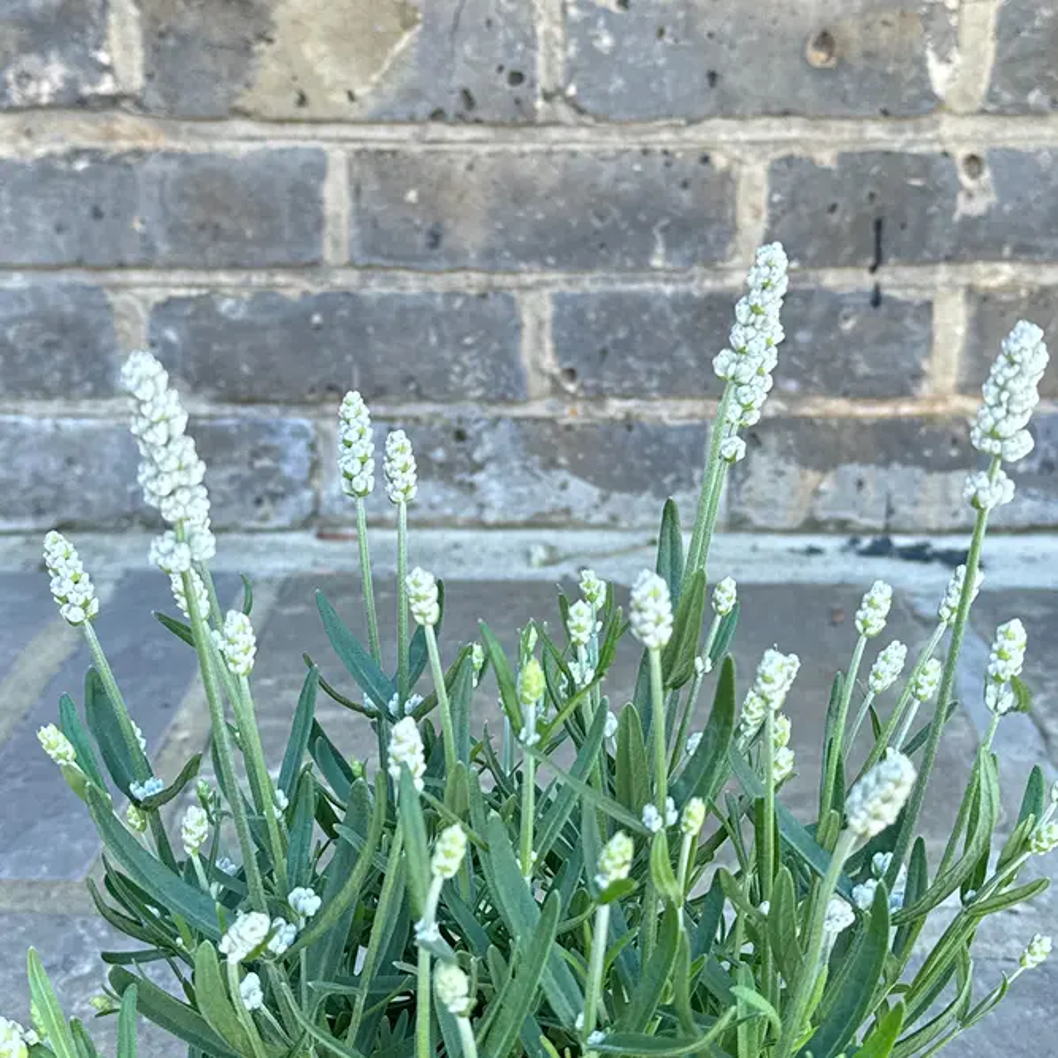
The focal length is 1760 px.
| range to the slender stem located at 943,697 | 16 inches |
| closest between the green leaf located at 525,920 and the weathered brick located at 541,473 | The green leaf |
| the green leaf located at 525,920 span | 2 inches |
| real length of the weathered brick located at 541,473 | 9 inches |
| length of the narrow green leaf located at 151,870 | 2 inches |
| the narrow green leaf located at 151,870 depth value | 16 inches |
